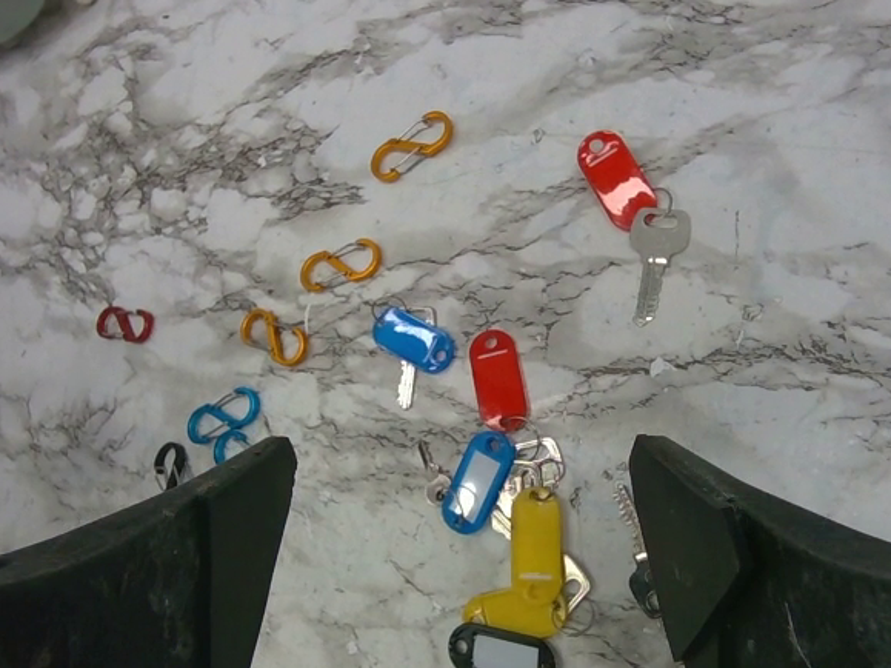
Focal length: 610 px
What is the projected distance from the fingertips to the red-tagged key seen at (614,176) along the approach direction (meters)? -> About 0.158 m.
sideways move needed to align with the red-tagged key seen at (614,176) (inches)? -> 2.6 in to the right.
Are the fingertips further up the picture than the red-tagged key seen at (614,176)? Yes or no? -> No.
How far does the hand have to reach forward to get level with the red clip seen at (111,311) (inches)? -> About 8.5 in.
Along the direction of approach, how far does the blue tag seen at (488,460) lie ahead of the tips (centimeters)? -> About 6.1 cm.
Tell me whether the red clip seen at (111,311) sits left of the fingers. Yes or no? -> Yes.
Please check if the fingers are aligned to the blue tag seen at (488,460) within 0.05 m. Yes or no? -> No.
